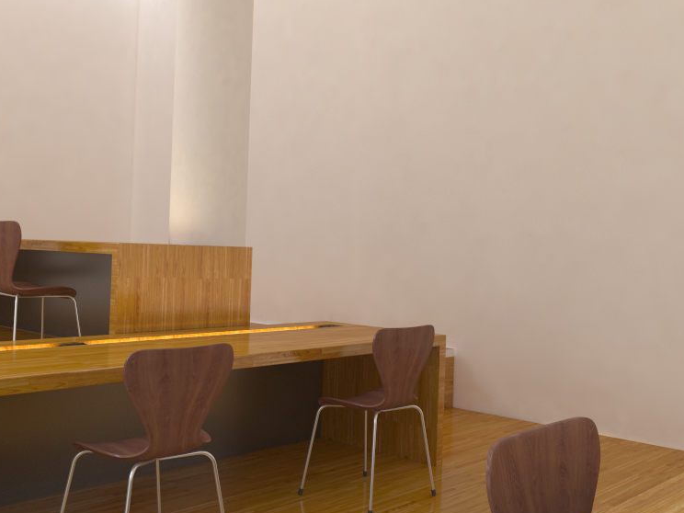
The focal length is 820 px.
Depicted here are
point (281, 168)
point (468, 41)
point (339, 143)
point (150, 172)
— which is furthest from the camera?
point (150, 172)

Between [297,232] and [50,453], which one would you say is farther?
[297,232]

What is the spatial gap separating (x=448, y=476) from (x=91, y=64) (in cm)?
532

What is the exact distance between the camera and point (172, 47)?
288 inches

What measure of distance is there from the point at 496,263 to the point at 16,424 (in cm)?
306

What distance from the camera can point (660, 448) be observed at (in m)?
4.38

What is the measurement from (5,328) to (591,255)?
3.80m

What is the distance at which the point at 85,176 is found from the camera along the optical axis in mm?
7311

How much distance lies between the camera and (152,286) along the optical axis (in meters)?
3.52

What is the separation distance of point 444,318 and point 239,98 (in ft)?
6.52

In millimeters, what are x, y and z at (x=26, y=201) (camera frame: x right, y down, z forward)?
(-2709, -468, 6885)

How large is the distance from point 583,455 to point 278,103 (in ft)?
17.1

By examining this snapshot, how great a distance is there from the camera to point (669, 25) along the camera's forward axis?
14.5 feet

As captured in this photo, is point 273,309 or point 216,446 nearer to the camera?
point 216,446

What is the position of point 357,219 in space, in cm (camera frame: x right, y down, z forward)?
(11, -27, 584)

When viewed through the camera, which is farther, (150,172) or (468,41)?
(150,172)

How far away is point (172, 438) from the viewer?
7.69 feet

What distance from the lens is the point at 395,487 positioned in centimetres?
345

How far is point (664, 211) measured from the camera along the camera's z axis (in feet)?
14.5

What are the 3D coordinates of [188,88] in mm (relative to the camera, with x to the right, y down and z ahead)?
(-833, -907, 4356)

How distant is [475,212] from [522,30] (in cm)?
115

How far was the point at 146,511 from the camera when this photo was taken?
9.85ft

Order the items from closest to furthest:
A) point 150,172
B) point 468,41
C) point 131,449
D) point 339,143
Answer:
point 131,449, point 468,41, point 339,143, point 150,172
